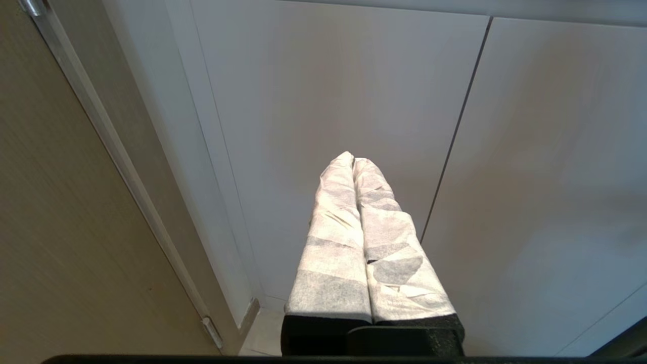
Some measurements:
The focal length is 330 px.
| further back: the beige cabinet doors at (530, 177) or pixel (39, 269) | The beige cabinet doors at (530, 177) |
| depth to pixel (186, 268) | 69.2 centimeters |
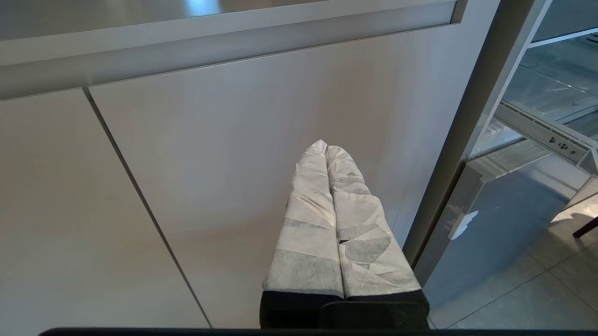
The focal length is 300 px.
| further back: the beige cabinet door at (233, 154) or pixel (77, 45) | The beige cabinet door at (233, 154) |
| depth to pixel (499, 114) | 56.6 centimeters |
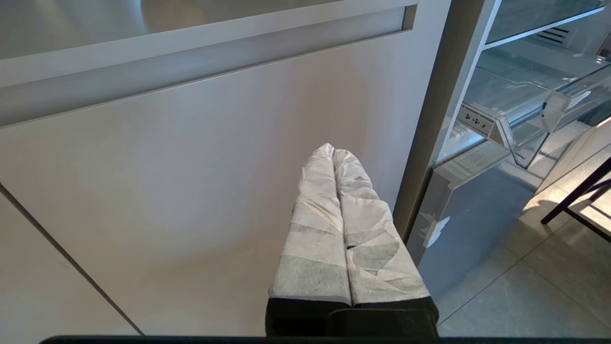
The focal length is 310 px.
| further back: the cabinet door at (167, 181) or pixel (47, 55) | The cabinet door at (167, 181) |
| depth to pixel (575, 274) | 123.6 centimeters |
